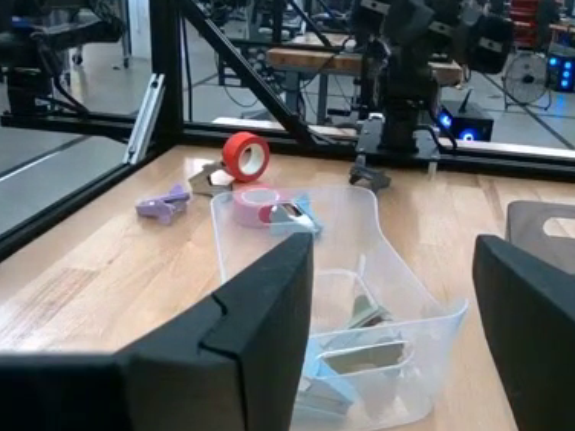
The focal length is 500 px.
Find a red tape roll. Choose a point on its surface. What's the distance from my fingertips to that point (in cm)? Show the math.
Where the fingertips would meet: at (400, 259), depth ≈ 10.9 cm
Red tape roll: at (243, 150), depth ≈ 64.5 cm
Forward = object depth − fingertip depth = 64.5 − 10.9 = 53.6 cm
Right of the fingertips ≈ -15.1 cm
Down from the fingertips ≈ -5.0 cm
Distance = √(forward² + right² + down²) = √(53.6² + (-15.1)² + (-5.0)²) = 55.9 cm
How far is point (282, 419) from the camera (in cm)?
8.1
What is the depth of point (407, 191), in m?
0.665
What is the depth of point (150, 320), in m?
0.377
